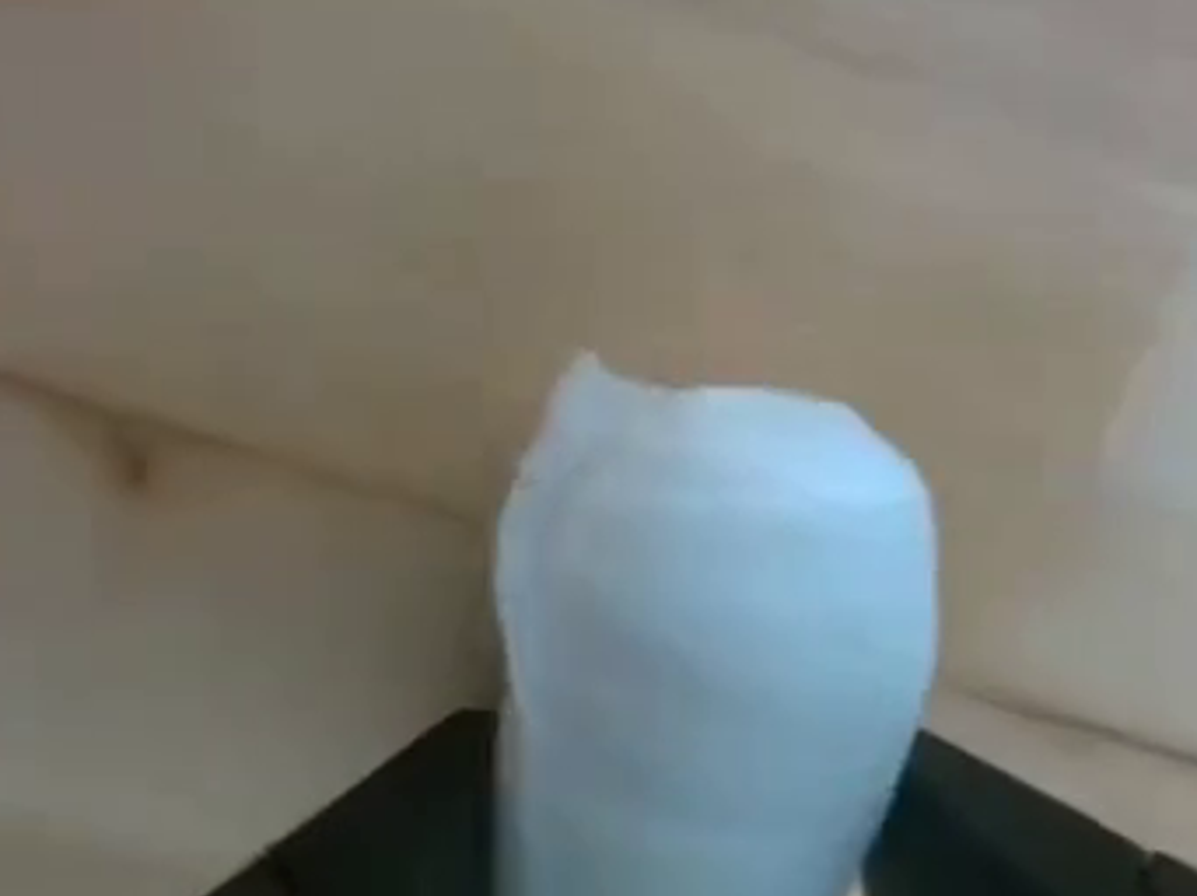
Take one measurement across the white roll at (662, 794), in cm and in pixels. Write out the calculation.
Actual size ≈ 3.1 cm
Endpoints: (505, 783), (882, 810)
Size in the image = sqrt((882 - 505)^2 + (810 - 783)^2) = 378 px
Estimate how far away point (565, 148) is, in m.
0.100
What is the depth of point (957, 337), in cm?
10.7
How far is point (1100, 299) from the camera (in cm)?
10.6
